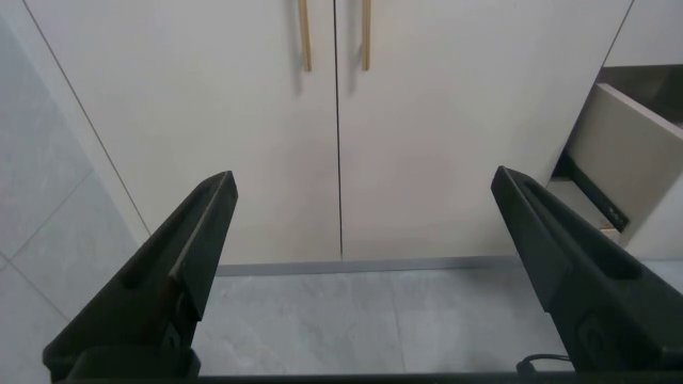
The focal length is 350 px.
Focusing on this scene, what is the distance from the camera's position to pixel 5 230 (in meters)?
0.458

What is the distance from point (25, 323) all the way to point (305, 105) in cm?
51.5

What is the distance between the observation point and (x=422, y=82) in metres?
0.531

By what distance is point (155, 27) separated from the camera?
468mm

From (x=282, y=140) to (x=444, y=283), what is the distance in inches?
22.18

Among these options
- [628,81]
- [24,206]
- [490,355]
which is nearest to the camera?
[24,206]

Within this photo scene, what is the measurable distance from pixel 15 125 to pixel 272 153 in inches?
14.17

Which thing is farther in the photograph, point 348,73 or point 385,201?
point 385,201

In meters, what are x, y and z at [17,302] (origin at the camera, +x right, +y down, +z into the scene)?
(-0.449, 0.143, 0.473)

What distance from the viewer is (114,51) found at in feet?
1.601

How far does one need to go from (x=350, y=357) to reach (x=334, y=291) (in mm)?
170

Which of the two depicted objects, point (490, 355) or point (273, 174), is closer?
point (273, 174)

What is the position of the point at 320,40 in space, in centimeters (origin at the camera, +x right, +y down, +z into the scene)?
(-2.8, -22.5, 48.6)

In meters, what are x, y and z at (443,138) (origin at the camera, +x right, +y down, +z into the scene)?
(0.178, -0.106, 0.598)

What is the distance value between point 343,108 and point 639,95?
0.488 meters

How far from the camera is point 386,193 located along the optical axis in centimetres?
67.8

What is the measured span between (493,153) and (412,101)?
18.9cm

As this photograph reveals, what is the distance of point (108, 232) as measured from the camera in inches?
25.49

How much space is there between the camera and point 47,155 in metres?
0.520

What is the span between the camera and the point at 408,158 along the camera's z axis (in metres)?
0.624

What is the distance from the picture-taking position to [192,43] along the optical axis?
1.586 ft

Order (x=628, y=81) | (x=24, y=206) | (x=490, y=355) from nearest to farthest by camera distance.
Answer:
(x=24, y=206), (x=628, y=81), (x=490, y=355)

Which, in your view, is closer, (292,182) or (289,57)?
(289,57)
